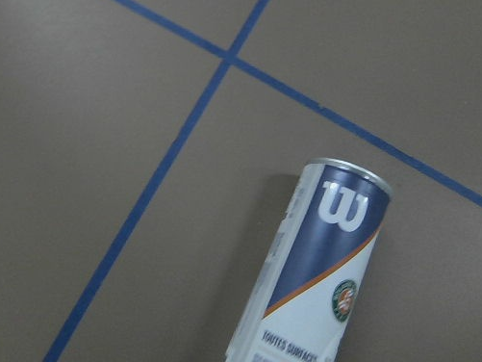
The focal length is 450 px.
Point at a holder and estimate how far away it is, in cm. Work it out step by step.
Position in the image: (318, 276)
Edge pixels: (267, 253), (358, 292)
Size in pixels = √((358 - 267)² + (292 - 253)²) = 99 px
Real size ≈ 7.2 cm
Distance from the camera = focal length × real size / size in pixels = 450 × 7.2 / 99 = 32.7 cm
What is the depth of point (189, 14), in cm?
46.1
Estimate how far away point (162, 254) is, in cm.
39.1
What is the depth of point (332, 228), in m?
0.335
